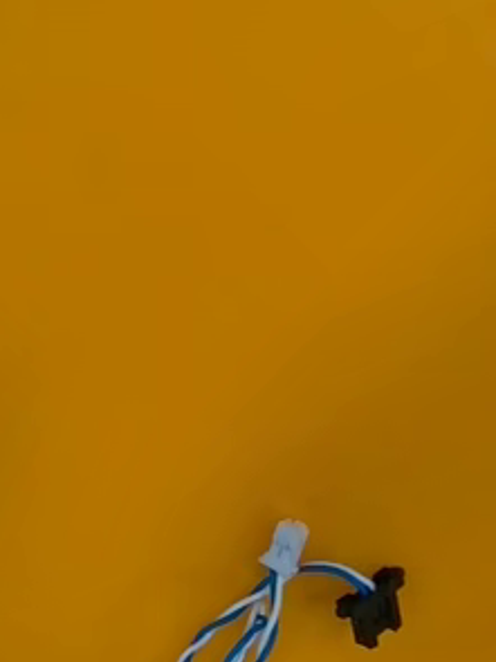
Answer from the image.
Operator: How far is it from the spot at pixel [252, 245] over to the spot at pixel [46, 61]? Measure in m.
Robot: It comes to 0.041 metres.
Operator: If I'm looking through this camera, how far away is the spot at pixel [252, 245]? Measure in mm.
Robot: It's roughly 140 millimetres from the lens.
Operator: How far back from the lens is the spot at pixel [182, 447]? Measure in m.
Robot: Somewhere near 0.147 metres.
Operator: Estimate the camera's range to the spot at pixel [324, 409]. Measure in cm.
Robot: Depth: 14.8 centimetres.
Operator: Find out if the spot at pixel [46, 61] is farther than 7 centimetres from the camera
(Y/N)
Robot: Y.
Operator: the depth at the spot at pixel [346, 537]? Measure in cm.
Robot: I'd estimate 15.4 centimetres.
